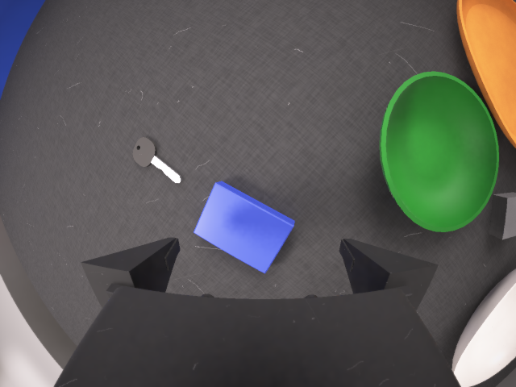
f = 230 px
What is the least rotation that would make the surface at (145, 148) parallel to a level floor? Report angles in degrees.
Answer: 0
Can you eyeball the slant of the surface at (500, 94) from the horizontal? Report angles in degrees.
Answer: 0
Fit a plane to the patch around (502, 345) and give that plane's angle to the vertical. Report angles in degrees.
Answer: 46
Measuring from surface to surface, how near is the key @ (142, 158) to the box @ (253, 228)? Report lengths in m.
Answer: 0.029
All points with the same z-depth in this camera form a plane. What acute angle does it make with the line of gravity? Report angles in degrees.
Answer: 77
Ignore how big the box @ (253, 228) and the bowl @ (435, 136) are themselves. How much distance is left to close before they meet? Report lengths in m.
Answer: 0.063
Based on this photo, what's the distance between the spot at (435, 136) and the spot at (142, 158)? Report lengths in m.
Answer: 0.228
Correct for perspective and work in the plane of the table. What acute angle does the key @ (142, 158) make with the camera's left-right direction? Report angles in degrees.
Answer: 35
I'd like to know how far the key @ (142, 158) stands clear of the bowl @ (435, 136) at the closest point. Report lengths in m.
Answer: 0.138
